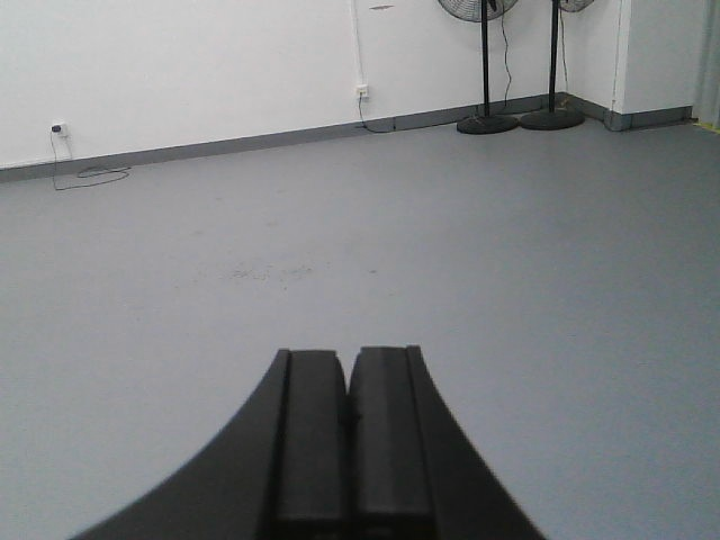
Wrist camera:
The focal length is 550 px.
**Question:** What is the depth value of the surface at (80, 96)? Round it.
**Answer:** 11 feet

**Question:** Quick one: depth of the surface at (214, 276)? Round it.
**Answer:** 7 feet

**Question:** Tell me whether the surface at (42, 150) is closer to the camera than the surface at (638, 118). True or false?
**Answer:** false

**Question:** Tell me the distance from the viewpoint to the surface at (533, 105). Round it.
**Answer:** 12 feet

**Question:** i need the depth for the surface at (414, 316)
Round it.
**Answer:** 6 feet

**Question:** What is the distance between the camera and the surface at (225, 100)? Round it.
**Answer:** 11 feet

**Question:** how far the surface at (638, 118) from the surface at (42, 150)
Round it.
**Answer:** 12 feet

